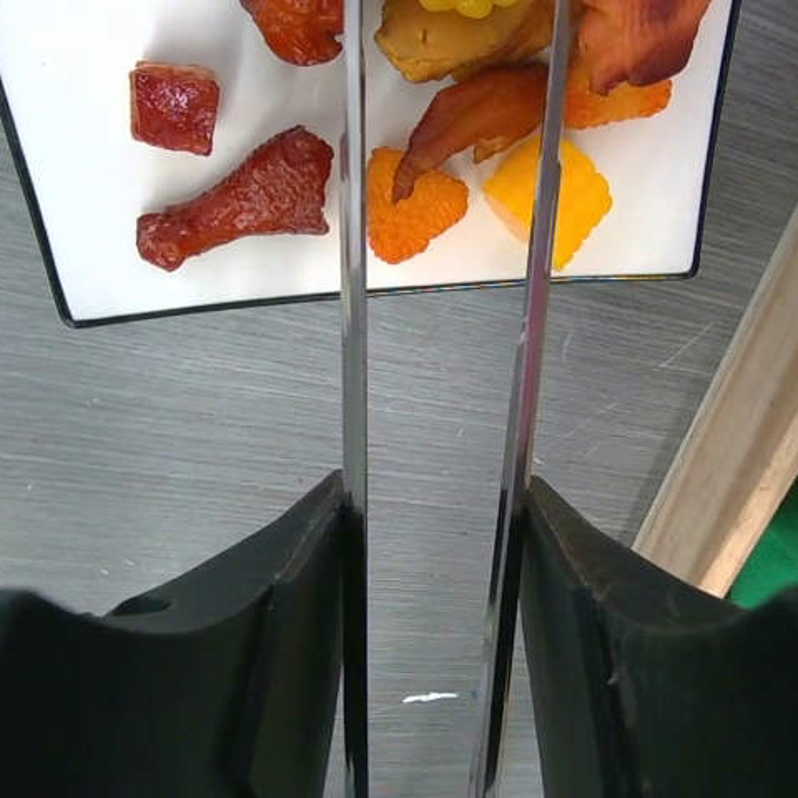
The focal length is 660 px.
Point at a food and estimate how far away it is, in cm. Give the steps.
Location: (275, 195)
Edges: (138, 222), (327, 176)
Apparent span = √((327 − 138)² + (222 − 176)²) = 195 px
True span ≈ 5.7 cm
Depth = focal length × true span ÷ apparent span = 660 × 5.7 ÷ 195 = 19.3 cm
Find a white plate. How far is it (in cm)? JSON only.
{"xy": [60, 57], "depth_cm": 17.3}
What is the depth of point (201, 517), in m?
0.277
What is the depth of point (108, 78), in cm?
17.8
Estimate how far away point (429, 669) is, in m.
0.357
